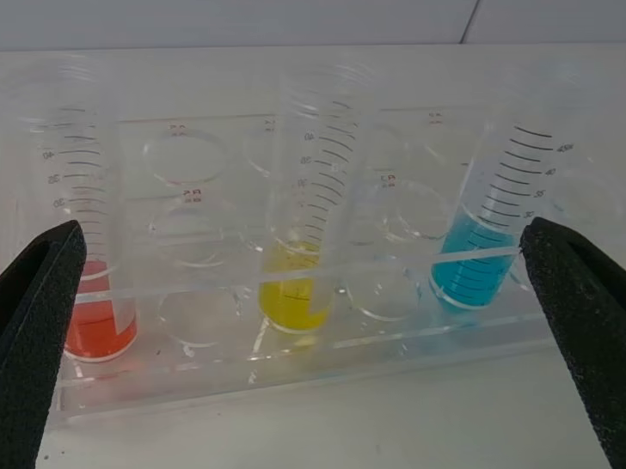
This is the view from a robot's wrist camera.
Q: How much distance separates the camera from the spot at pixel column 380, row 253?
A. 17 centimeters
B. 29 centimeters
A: B. 29 centimeters
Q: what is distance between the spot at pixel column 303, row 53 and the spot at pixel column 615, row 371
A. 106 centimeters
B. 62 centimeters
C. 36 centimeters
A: C. 36 centimeters
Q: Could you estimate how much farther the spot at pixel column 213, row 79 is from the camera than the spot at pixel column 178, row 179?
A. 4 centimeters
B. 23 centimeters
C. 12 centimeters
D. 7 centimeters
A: D. 7 centimeters
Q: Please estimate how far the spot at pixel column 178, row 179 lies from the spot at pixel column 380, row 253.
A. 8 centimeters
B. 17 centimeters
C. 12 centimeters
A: C. 12 centimeters
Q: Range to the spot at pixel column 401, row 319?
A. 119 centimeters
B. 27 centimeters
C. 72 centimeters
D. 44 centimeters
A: B. 27 centimeters
